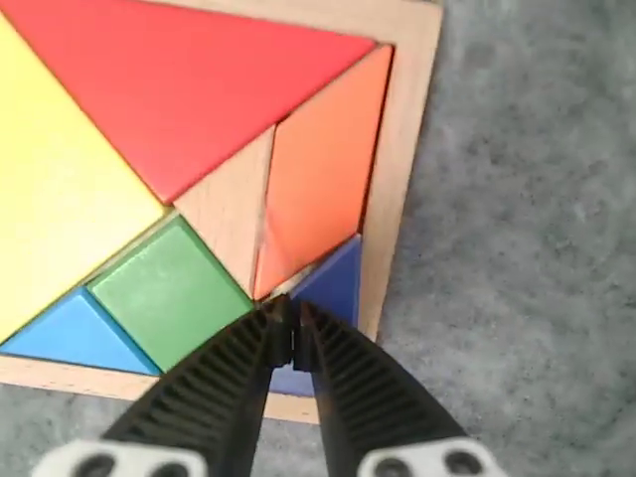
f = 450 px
> Straight-line distance, the pale wood-coloured triangle at x=230, y=213 to the green square at x=170, y=292, in inches? Format: JSON
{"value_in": 1.2}
> What's the depth to point x=164, y=220, in inches? Format: JSON
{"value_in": 5.0}
> How far is point x=370, y=282 located from the red triangle at x=190, y=89, in inches? Format: JSON
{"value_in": 2.9}
> Give me the range from the camera to the red triangle at x=190, y=89. Give it in inches. Format: JSON
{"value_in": 4.6}
> How far apart, point to point, are the orange triangle at x=323, y=169 and point x=276, y=318, in inches? Format: JSON
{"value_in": 1.7}
> Let me know the depth of the green square at x=170, y=292. Give it in inches. Format: JSON
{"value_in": 5.2}
> Find the distance between the pale wood-coloured triangle at x=230, y=213 and the camera. Give it in inches. Format: JSON
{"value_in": 5.0}
> Is it point x=309, y=402 or point x=276, y=318 that's closer to the camera? Format: JSON
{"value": "point x=276, y=318"}
